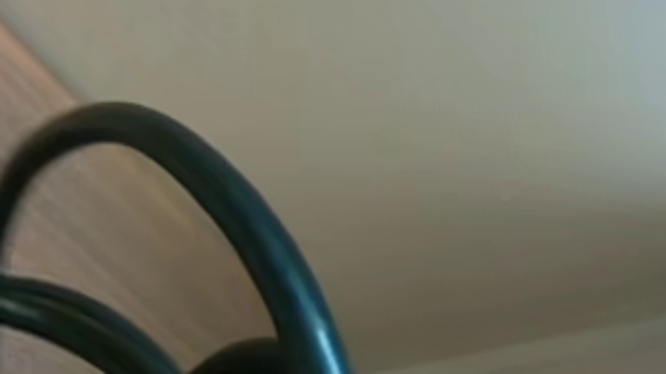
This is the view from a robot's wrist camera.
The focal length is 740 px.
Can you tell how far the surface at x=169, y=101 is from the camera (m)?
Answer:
Roughly 0.544 meters.
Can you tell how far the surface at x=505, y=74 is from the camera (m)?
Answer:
Roughly 0.536 meters.
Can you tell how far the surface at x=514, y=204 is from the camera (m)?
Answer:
Roughly 0.667 meters.
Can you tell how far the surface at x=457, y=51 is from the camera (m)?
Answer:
Roughly 0.516 meters.
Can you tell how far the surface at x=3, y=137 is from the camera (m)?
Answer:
Roughly 0.446 meters.
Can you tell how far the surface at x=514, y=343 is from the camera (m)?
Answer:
Roughly 0.895 meters.
